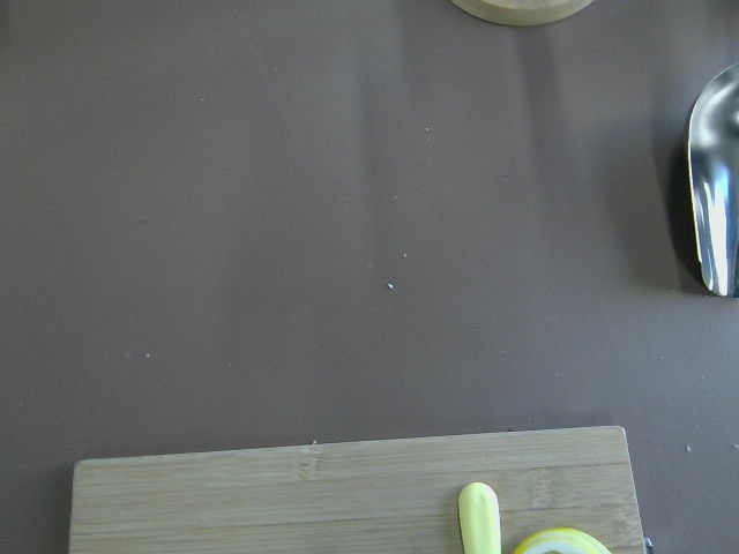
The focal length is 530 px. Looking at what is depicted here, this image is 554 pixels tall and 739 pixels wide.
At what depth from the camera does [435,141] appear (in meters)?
0.38

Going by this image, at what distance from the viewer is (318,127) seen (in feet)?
1.26

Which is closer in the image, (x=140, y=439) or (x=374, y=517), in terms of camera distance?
(x=374, y=517)

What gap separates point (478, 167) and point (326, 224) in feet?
0.37

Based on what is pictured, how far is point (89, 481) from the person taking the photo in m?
0.31

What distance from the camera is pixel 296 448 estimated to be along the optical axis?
0.31 meters

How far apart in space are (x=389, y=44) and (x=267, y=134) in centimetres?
11.4

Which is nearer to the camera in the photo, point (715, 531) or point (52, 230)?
point (715, 531)

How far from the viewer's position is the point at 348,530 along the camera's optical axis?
298 millimetres

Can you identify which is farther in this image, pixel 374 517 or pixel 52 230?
pixel 52 230

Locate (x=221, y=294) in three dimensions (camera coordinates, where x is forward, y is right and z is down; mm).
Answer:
(355, -100, 13)

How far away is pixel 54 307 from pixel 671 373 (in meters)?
0.40

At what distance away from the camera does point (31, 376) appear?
13.63 inches

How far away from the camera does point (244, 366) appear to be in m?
0.34

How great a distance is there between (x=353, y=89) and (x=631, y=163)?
0.660 feet

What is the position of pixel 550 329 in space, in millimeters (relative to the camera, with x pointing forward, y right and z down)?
(340, 114, 35)

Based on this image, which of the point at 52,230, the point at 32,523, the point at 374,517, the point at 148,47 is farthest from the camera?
the point at 148,47

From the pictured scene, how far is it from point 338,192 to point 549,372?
0.18 meters

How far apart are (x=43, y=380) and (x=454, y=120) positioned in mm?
327

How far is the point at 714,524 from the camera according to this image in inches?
12.09

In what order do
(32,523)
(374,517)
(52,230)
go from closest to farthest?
(374,517) → (32,523) → (52,230)

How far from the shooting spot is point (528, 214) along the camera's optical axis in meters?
0.36

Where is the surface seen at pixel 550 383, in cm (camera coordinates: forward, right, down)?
(33.1, 11.1, 6.7)
